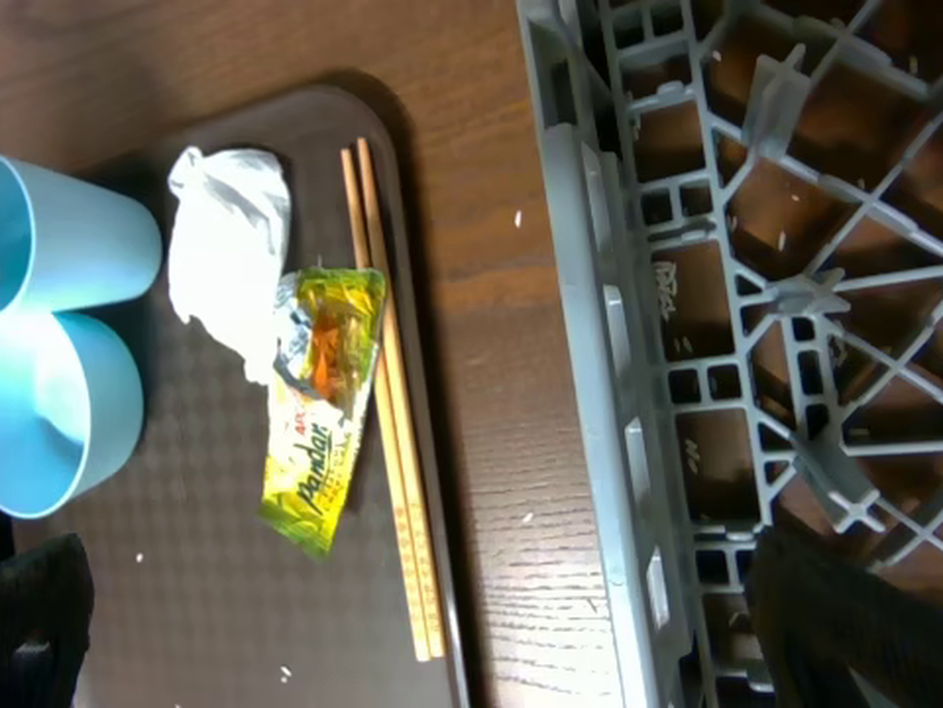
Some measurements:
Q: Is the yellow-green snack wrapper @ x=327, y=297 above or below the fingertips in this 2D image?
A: above
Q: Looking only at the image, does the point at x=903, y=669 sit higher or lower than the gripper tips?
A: lower
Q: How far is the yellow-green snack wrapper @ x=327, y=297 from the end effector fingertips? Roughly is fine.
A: 0.18 meters
